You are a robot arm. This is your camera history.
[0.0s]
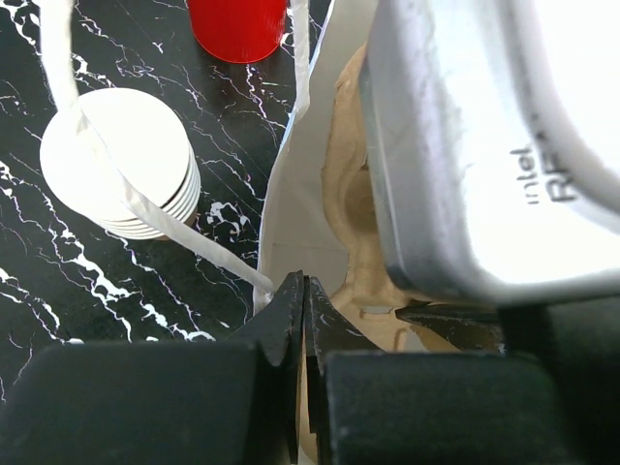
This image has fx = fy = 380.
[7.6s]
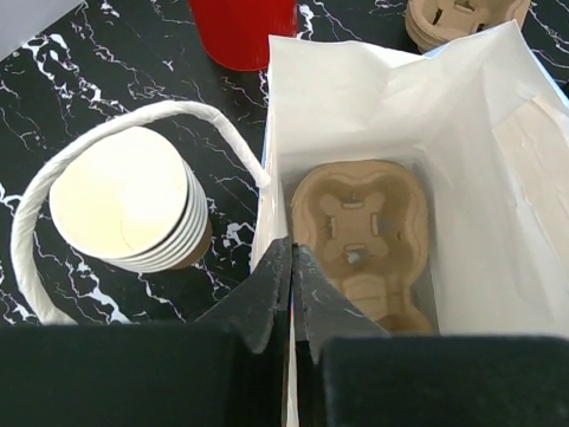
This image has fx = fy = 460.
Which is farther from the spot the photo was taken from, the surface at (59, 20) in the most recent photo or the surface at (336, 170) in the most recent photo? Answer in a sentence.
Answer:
I'd go with the surface at (59, 20) in the most recent photo.
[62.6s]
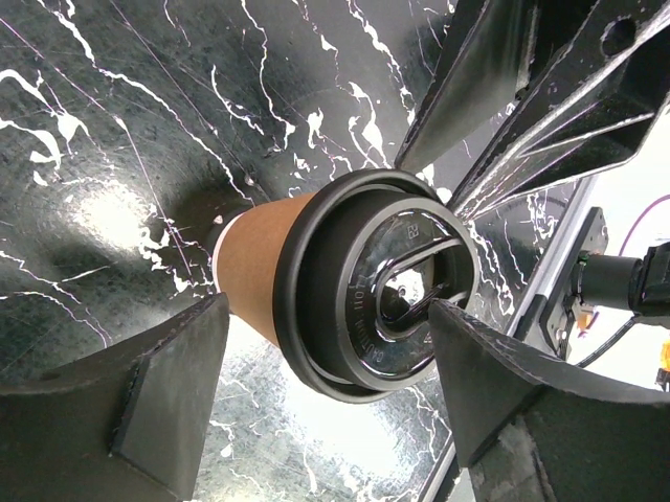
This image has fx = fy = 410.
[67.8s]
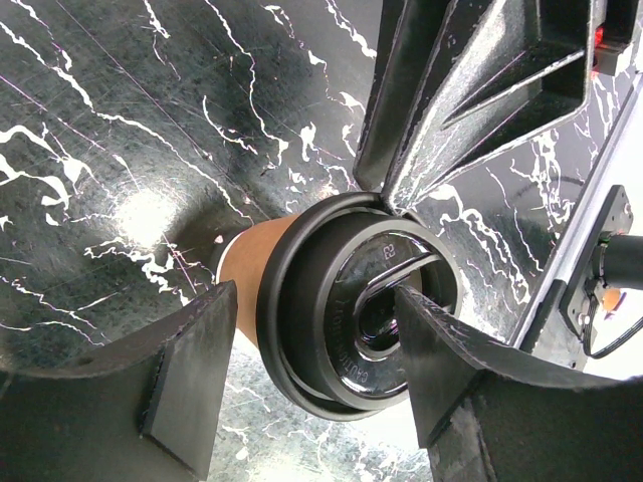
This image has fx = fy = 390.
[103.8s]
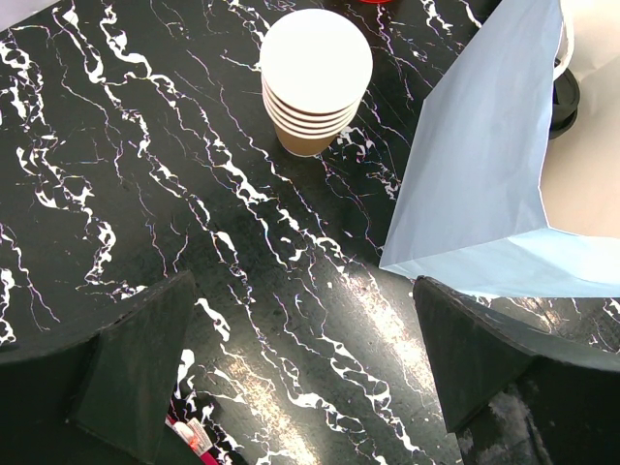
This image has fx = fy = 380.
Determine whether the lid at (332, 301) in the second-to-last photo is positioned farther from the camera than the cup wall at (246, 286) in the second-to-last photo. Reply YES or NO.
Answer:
NO.
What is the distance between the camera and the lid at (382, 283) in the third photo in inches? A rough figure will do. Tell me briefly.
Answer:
Around 6 inches.
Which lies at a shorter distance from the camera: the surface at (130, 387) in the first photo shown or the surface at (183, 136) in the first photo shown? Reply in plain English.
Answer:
The surface at (130, 387) in the first photo shown, by the look of it.
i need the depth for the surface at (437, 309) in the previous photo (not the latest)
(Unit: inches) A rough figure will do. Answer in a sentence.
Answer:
The surface at (437, 309) in the previous photo (not the latest) sits about 5 inches away.
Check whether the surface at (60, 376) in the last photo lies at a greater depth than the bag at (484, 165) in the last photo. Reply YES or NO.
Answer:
NO.
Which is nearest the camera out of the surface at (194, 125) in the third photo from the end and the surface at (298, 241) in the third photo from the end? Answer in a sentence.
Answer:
The surface at (298, 241) in the third photo from the end is closer.
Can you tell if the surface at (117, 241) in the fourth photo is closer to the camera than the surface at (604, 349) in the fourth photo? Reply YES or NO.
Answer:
YES.
